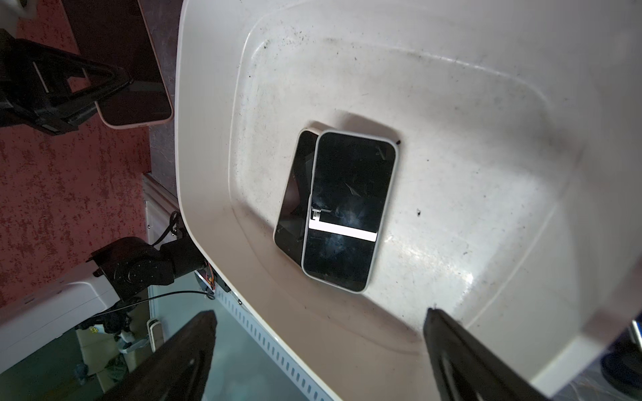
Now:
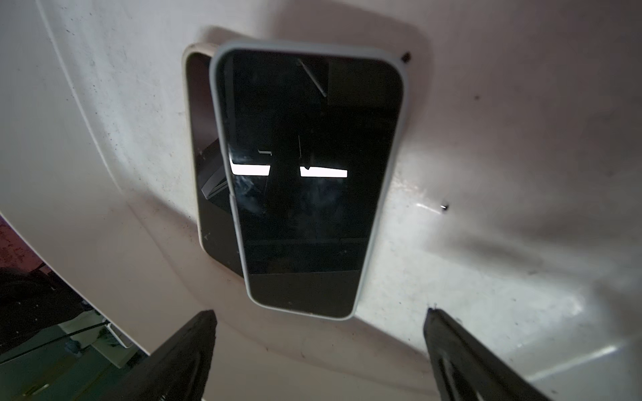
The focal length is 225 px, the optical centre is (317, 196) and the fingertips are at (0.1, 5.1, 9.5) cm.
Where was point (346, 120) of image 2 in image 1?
[371, 165]
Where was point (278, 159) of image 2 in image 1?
[336, 185]
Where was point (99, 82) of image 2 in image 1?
[243, 137]
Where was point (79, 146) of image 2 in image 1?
[221, 168]
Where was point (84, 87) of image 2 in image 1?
[235, 139]
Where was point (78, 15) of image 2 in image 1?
[248, 108]
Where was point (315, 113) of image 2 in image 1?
[357, 162]
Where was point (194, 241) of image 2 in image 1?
[267, 236]
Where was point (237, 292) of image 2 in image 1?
[290, 272]
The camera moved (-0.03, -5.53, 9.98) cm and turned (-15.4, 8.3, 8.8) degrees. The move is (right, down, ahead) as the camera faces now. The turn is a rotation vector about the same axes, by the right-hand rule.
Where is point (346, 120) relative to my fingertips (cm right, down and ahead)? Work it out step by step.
Match in image 1: (371, 165)
Lens distortion: small
Corrected for the turn = (371, 165) rotated by (15.4, -8.3, -8.8) degrees = (330, 95)
Parallax in y = 95 - 120 = -25 px
Pixels from centre = 95 - 196 = -101 px
Depth = (focal length * move down - pixels from centre * move ahead) / parallax = (225 * (-5.53) - (-101) * 9.98) / (-25) = (-1244.25 - (-1007.98)) / (-25) = -236.27 / (-25) = 9.5 cm
Right of the camera: about 1.2 cm
Down from the camera: about -3.0 cm
Offset = (right, down, depth) - fingertips = (1.2, -3.0, 9.5) - (0.1, 5.1, 9.5) = (1.1, -8.1, 0.0) cm
Between the fingers? no
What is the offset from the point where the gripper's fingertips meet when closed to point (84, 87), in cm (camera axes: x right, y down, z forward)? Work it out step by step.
Match in image 1: (235, 139)
Lens distortion: small
Corrected for the turn = (235, 139) rotated by (15.4, -8.3, -8.8) degrees = (169, 80)
Parallax in x = 169 - 84 = 85 px
Pixels from centre = 169 - 317 = -148 px
Depth = (focal length * move right - pixels from centre * move ahead) / parallax = (225 * (-0.03) - (-148) * 9.98) / 85 = (-6.75 - (-1477.04)) / 85 = 1470.29 / 85 = 17.3 cm
Right of the camera: about -18.0 cm
Down from the camera: about -7.8 cm
Offset = (right, down, depth) - fingertips = (-18.0, -7.8, 17.3) - (0.1, 5.1, 9.5) = (-18.1, -12.9, 7.8) cm
Between the fingers? no
